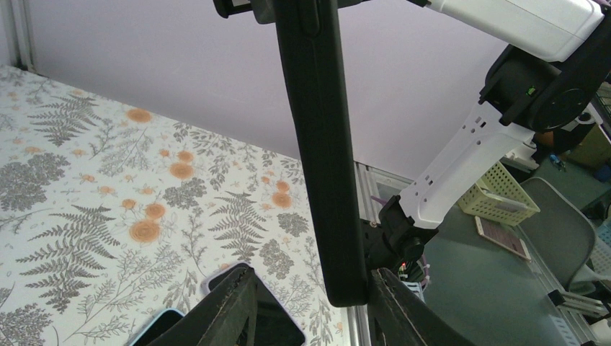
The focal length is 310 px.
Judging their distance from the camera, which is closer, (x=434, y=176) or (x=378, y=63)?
(x=434, y=176)

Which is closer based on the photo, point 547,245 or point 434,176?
point 434,176

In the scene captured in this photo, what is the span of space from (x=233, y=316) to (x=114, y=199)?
497 millimetres

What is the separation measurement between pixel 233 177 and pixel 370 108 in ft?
1.178

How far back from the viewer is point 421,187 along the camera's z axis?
464 mm

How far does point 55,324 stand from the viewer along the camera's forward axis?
1.108 feet

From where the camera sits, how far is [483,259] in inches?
28.87

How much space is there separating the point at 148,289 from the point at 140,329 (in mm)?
51

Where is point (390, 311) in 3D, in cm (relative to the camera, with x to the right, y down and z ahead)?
(1.8, 3.0, 6.7)

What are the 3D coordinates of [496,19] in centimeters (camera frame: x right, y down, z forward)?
(17.0, -13.7, 27.6)

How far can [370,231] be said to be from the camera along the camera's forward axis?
0.634m

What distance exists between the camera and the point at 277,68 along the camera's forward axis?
0.672 metres

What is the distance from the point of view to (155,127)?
0.632 metres

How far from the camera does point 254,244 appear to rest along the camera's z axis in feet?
1.700

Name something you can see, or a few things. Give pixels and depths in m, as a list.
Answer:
- light-blue-edged phone (155,325): 0.366 m
- lilac-edged phone (277,317): 0.429 m
- case (324,144): 0.072 m

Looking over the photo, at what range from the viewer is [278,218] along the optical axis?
581mm

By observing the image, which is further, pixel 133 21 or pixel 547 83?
pixel 133 21

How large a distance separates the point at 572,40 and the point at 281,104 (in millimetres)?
532
